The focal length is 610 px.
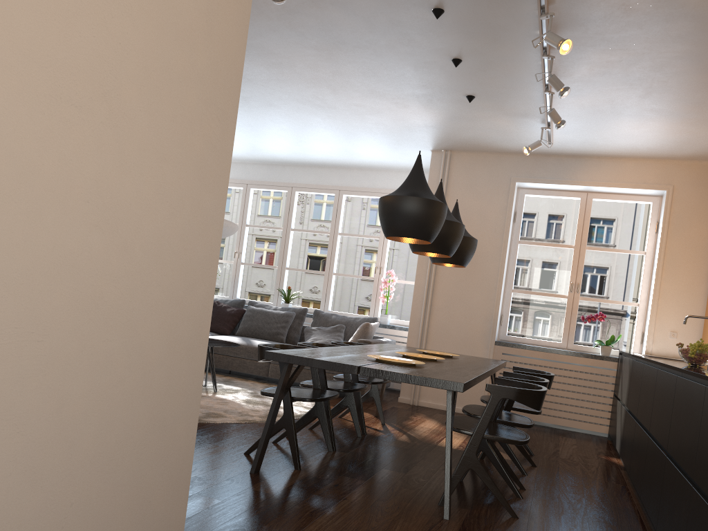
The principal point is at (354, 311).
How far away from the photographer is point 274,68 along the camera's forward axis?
4893 mm

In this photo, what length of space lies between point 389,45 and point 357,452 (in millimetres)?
2794

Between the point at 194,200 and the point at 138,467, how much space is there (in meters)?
0.67

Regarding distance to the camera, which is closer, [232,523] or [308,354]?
[232,523]

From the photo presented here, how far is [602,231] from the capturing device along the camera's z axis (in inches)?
2111

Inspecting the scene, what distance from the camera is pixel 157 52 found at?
1356mm

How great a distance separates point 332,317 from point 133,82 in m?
6.10

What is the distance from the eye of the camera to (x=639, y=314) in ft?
20.3

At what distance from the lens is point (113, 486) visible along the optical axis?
4.59ft

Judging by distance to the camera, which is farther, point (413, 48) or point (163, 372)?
point (413, 48)

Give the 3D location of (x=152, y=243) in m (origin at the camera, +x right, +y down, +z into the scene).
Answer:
(-0.47, -0.16, 1.42)

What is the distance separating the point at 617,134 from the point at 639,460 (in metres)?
2.99

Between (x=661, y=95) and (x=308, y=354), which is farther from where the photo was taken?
(x=661, y=95)

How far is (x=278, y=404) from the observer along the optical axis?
11.2 feet

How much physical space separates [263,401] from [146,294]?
4.26 m

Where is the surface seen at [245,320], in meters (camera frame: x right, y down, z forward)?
(-1.33, 0.11, 7.49)

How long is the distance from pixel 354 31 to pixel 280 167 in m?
4.41

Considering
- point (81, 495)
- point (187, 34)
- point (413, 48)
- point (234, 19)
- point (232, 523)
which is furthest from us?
point (413, 48)

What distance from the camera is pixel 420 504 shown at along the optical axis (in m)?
3.19

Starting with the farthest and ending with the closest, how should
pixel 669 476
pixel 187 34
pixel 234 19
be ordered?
pixel 669 476 > pixel 234 19 > pixel 187 34

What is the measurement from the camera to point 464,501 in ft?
11.0

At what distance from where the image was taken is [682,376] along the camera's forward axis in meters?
3.00

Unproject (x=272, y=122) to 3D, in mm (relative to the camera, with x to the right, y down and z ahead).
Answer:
(-856, -1989, 6443)
